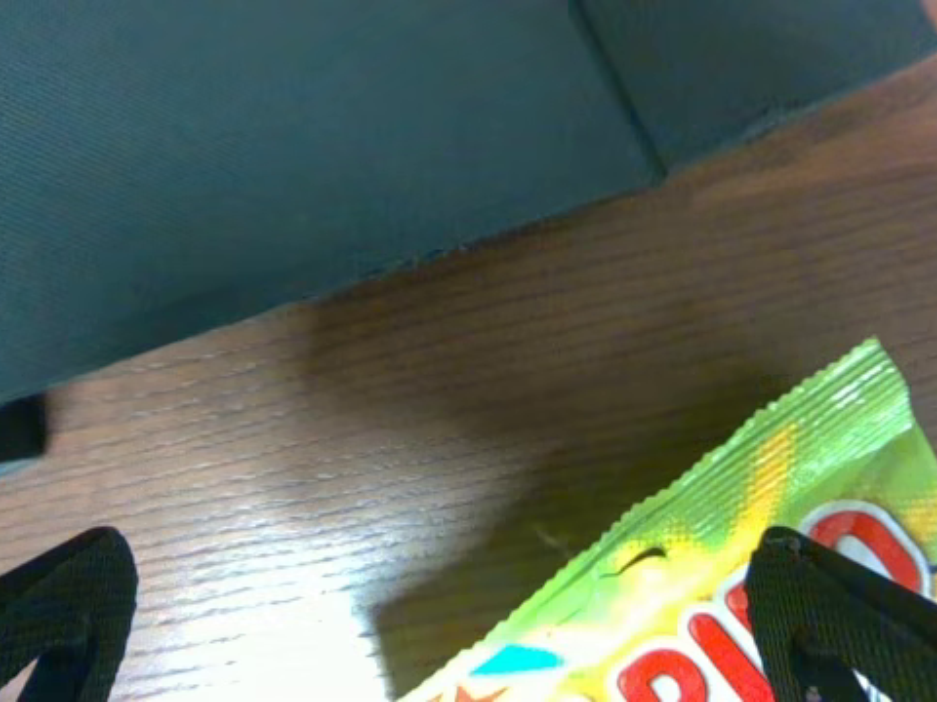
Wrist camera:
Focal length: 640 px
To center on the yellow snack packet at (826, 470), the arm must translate right.
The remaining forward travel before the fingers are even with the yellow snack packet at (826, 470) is 39 millimeters.
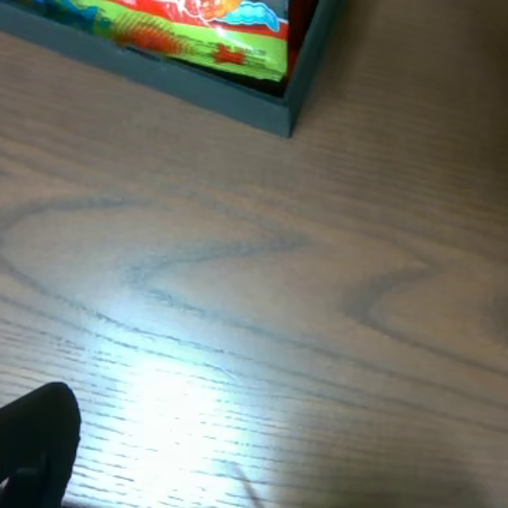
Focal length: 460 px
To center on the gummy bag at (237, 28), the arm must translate left.
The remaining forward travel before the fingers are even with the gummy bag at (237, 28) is 155 millimeters.
